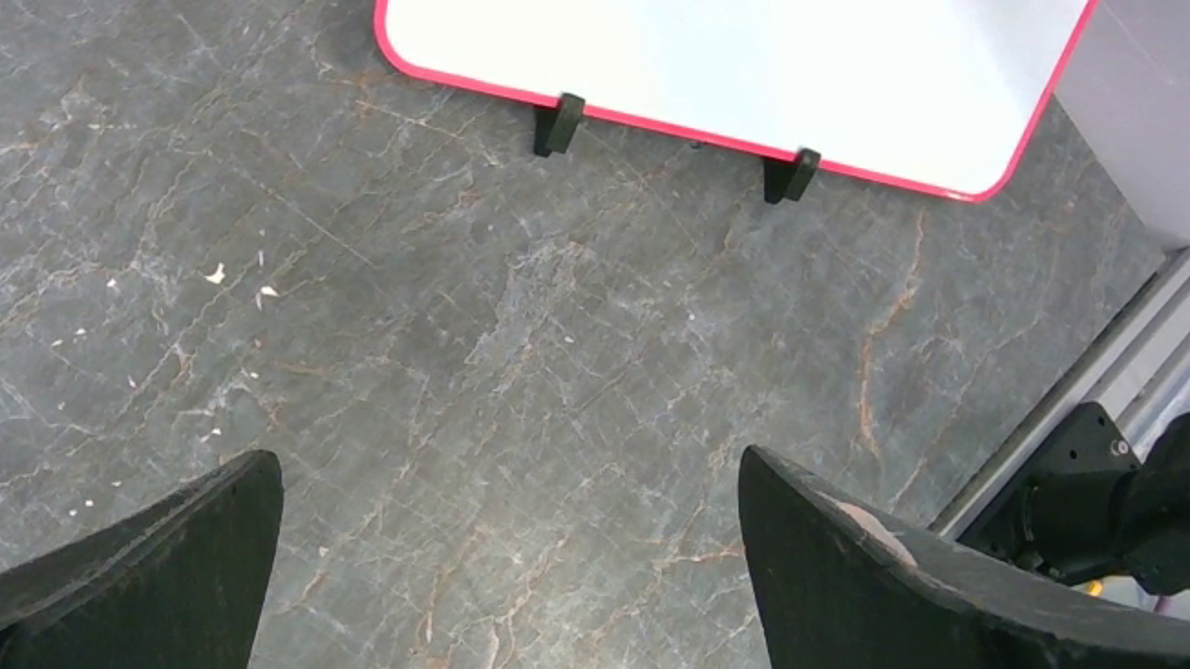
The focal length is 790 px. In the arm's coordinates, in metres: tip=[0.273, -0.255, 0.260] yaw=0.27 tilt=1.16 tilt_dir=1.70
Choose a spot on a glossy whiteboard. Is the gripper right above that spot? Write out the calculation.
Glossy whiteboard: at (861, 44)
Spot straight below the gripper: (356, 530)
Error right in the image ~ 0.267 m
Error up in the image ~ 0.272 m
Image right, in the arm's axes = (cos(yaw), sin(yaw)) = (cos(0.27), sin(0.27)) = (0.964, 0.267)
Image up, in the arm's axes = (-sin(yaw), cos(yaw)) = (-0.267, 0.964)
Move = error right * image right + error up * image up = 0.267 * (0.964, 0.267) + 0.272 * (-0.267, 0.964) = (0.185, 0.333) m
Goal = tip + move = (0.273, -0.255) + (0.185, 0.333) = (0.458, 0.078) m
Distance to move = sqrt(0.185**2 + 0.333**2) = 0.381 m
Lined up (within 0.02 m)? 0.381 >= 0.02, so no
